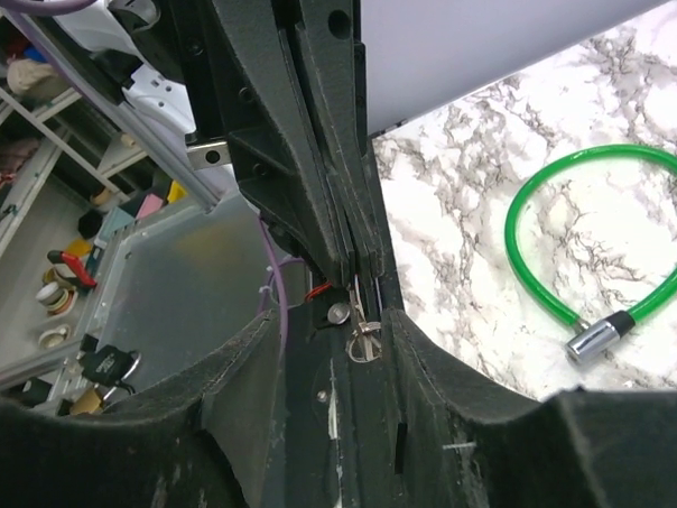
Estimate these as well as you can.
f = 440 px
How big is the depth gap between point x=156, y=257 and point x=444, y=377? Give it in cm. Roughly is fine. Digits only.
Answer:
74
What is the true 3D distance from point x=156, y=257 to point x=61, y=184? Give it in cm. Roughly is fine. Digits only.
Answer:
236
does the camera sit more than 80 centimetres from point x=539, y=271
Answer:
No.
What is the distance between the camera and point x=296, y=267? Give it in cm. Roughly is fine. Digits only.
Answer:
62
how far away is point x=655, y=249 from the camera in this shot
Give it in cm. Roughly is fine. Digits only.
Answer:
40
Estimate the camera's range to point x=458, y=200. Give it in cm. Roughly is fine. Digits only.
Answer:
56
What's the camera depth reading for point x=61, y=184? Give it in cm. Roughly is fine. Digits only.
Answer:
271
